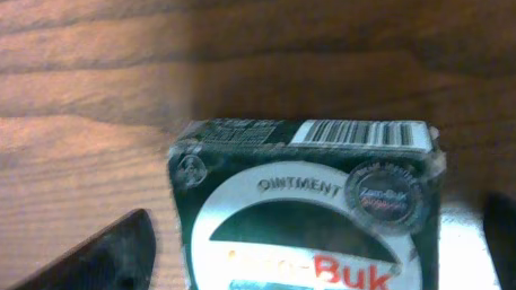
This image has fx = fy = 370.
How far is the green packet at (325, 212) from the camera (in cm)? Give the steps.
Physical span: about 5.8 cm
Opposite edges: (178, 212), (438, 212)
Apparent span = 438 - 178 = 260 px
Distance = focal length * physical span / apparent span = 370 * 5.8 / 260 = 8.3 cm
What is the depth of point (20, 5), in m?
0.115
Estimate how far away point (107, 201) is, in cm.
12.4
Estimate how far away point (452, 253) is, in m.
0.101
